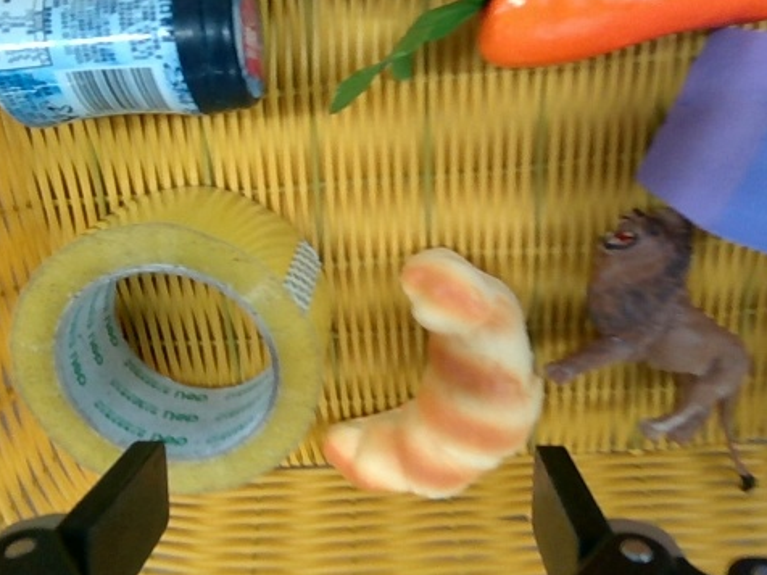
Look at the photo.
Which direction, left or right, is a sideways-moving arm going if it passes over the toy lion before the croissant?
left

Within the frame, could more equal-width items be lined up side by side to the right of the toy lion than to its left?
no

